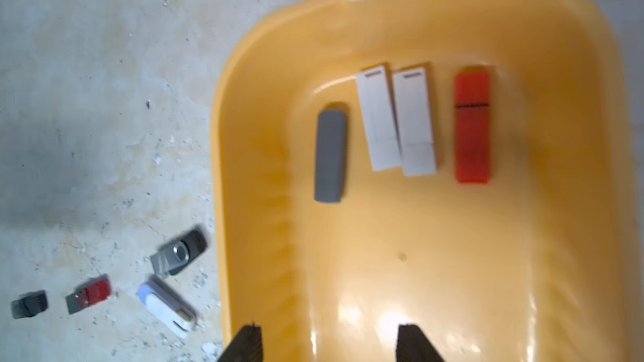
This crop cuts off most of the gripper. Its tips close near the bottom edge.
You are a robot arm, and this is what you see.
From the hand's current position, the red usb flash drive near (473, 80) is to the right.
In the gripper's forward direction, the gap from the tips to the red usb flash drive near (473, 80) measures 3.9 inches.
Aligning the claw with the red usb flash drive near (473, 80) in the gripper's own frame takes 3.2 inches right and 2.2 inches up.
